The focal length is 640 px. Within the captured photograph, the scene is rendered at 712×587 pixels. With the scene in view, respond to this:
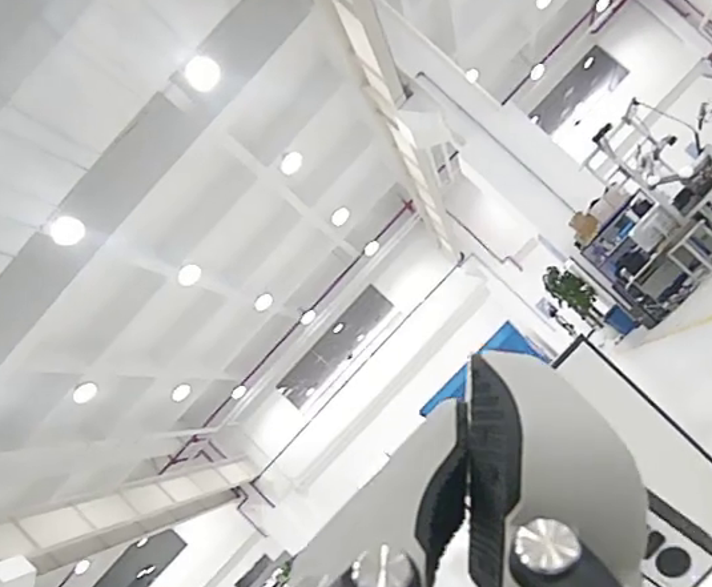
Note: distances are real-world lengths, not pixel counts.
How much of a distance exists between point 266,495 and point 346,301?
6.931 ft

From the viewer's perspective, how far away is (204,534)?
6114 millimetres

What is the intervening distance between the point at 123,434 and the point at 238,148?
2.984 m

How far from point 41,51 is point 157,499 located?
4321 mm

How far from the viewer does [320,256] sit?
6.670 m

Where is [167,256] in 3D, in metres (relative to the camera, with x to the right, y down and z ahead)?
(-1.384, -0.273, 5.033)

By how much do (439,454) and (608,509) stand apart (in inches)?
1.20

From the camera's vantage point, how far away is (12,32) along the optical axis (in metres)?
3.414

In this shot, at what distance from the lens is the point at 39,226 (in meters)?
3.930

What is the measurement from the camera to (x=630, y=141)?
20.018 feet

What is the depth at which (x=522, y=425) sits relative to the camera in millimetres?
99

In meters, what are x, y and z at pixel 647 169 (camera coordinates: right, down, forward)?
(2.753, -1.179, 5.930)

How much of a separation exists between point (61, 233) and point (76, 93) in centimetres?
92.2

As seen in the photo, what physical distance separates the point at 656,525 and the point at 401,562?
27.2 centimetres

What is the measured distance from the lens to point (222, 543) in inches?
238.31

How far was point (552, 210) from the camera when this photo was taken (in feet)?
16.968

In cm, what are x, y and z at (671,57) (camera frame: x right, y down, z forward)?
(302.6, -226.3, 612.2)

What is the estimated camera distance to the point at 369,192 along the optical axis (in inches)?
258.13
